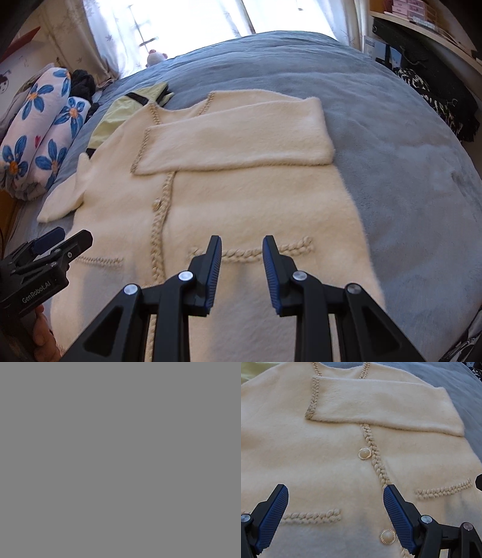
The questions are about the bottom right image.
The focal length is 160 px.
The range from the camera to point x=340, y=438 is 26.3 centimeters.
In the real scene, the cream fluffy cardigan at x=289, y=452 and point x=253, y=471 are separated by 6.8 centimeters, point to point.
With point x=288, y=486 set to zero depth, point x=405, y=469 sits at 4.4 centimeters.
The cream fluffy cardigan at x=289, y=452 is at a depth of 23.2 centimeters.
Of point x=377, y=488 and point x=401, y=373, the camera is closer to point x=377, y=488.
In the real scene, point x=288, y=486 and point x=356, y=512 are separated by 10.1 centimeters, point to point.
